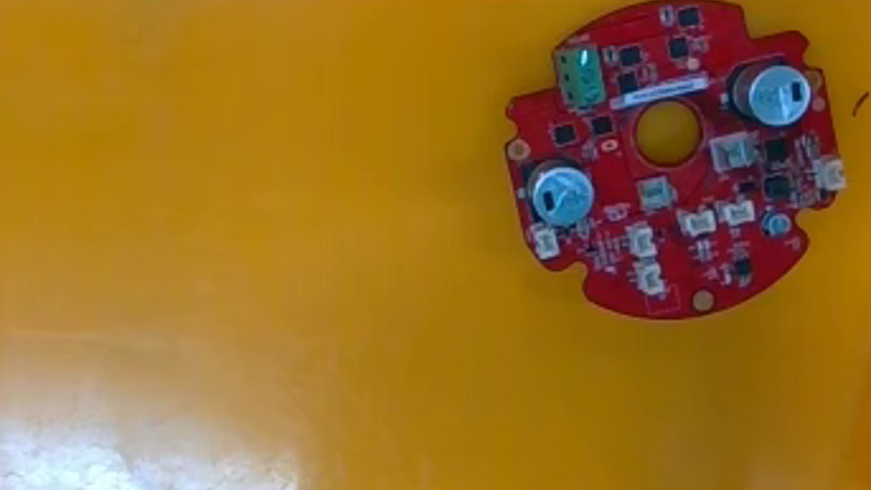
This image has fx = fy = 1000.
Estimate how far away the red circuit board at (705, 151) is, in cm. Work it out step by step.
True span: about 9.1 cm
Edge pixels: (513, 190), (831, 127)
Span in pixels = sqrt((831 - 513)^2 + (190 - 127)^2) = 324 px
Distance = focal length * true span / span in pixels = 1000 * 9.1 / 324 = 28.1 cm
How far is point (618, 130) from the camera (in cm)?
28.0
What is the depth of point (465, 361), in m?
0.309
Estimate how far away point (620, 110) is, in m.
0.280
